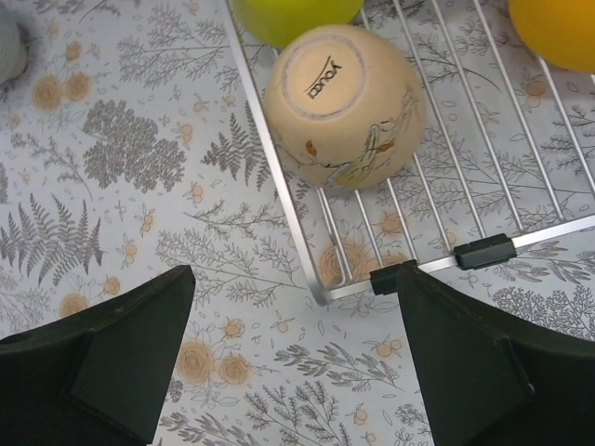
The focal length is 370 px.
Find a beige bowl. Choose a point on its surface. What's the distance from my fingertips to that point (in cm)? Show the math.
Where the fingertips would meet: at (294, 274), depth ≈ 14.9 cm
Beige bowl: at (346, 106), depth ≈ 20.2 cm
Forward = object depth - fingertip depth = 20.2 - 14.9 = 5.3 cm
Right of the fingertips ≈ 2.8 cm
Down from the fingertips ≈ -8.6 cm
Total distance = √(forward² + right² + down²) = √(5.3² + 2.8² + (-8.6)²) = 10.5 cm
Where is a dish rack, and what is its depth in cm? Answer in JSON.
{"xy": [490, 250], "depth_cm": 20.4}
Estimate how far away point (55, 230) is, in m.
0.389
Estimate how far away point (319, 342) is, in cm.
31.7
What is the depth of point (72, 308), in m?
0.384
